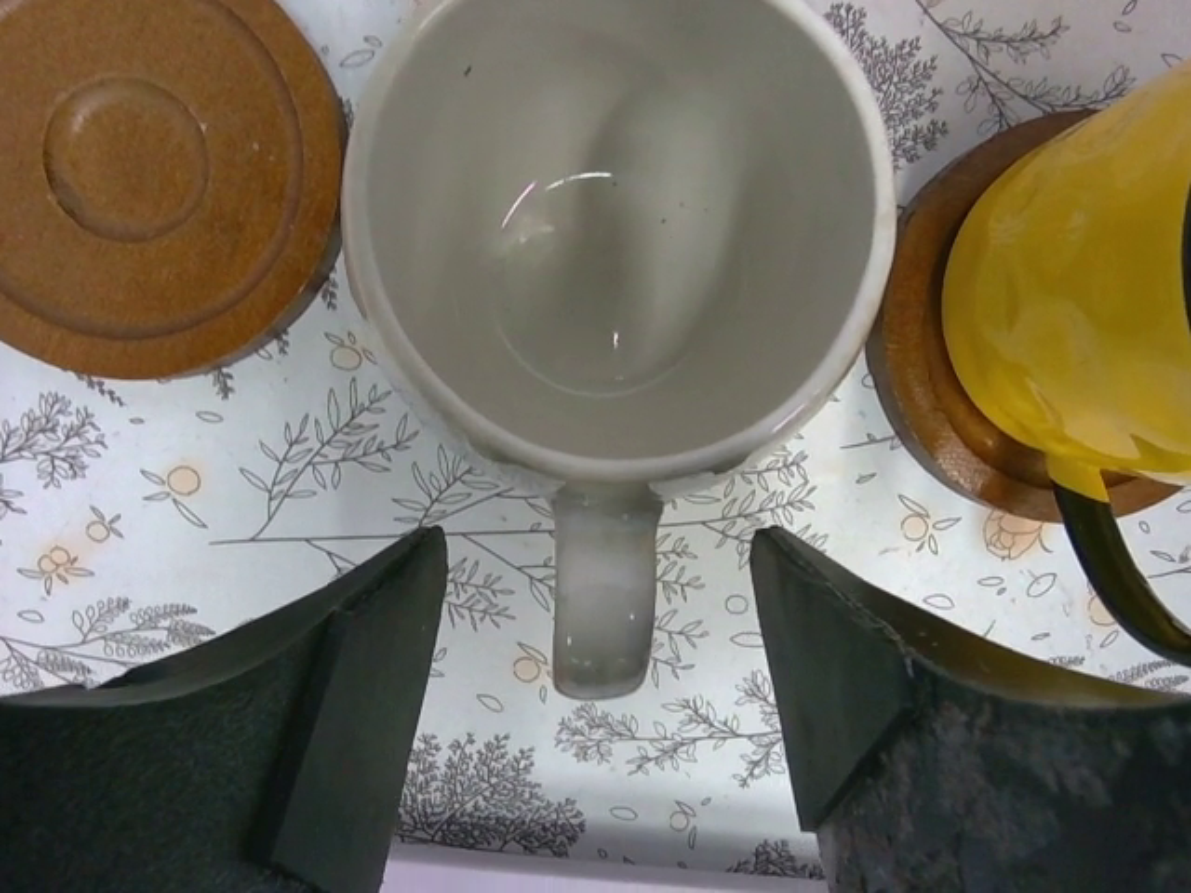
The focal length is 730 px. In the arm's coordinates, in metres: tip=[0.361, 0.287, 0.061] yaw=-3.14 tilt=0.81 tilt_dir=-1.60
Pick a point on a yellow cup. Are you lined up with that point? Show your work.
Yellow cup: at (1069, 265)
Spot straight below the gripper: (598, 545)
Error right in the image ≈ 0.087 m
Error up in the image ≈ 0.055 m
Image right, in the arm's axes = (cos(yaw), sin(yaw)) = (cos(-3.14), sin(-3.14)) = (-1.000, -0.002)
Image up, in the arm's axes = (-sin(yaw), cos(yaw)) = (0.002, -1.000)
Move = error right * image right + error up * image up = 0.087 * (-1.000, -0.002) + 0.055 * (0.002, -1.000) = (-0.087, -0.055) m
Goal = tip + move = (0.361, 0.287) + (-0.087, -0.055) = (0.274, 0.232) m
Distance to move = sqrt((-0.087)^2 + (-0.055)^2) = 0.103 m
Lined up (within 0.02 m)? 0.103 >= 0.02, so no
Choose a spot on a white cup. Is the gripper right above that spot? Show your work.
White cup: at (622, 213)
Spot straight below the gripper: (598, 545)
Error right in the image ≈ 0.006 m
Error up in the image ≈ 0.073 m
Image right, in the arm's axes = (cos(yaw), sin(yaw)) = (cos(-3.14), sin(-3.14)) = (-1.000, -0.002)
Image up, in the arm's axes = (-sin(yaw), cos(yaw)) = (0.002, -1.000)
Move = error right * image right + error up * image up = 0.006 * (-1.000, -0.002) + 0.073 * (0.002, -1.000) = (-0.006, -0.073) m
Goal = tip + move = (0.361, 0.287) + (-0.006, -0.073) = (0.355, 0.214) m
Distance to move = sqrt((-0.006)^2 + (-0.073)^2) = 0.073 m
Lined up (within 0.02 m)? 0.073 >= 0.02, so no
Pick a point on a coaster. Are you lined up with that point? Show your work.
Coaster: at (172, 138)
Spot straight below the gripper: (598, 545)
Error right in the image ≈ -0.107 m
Error up in the image ≈ 0.096 m
Image right, in the arm's axes = (cos(yaw), sin(yaw)) = (cos(-3.14), sin(-3.14)) = (-1.000, -0.002)
Image up, in the arm's axes = (-sin(yaw), cos(yaw)) = (0.002, -1.000)
Move = error right * image right + error up * image up = -0.107 * (-1.000, -0.002) + 0.096 * (0.002, -1.000) = (0.107, -0.096) m
Goal = tip + move = (0.361, 0.287) + (0.107, -0.096) = (0.468, 0.191) m
Distance to move = sqrt(0.107^2 + (-0.096)^2) = 0.144 m
Lined up (within 0.02 m)? 0.144 >= 0.02, so no
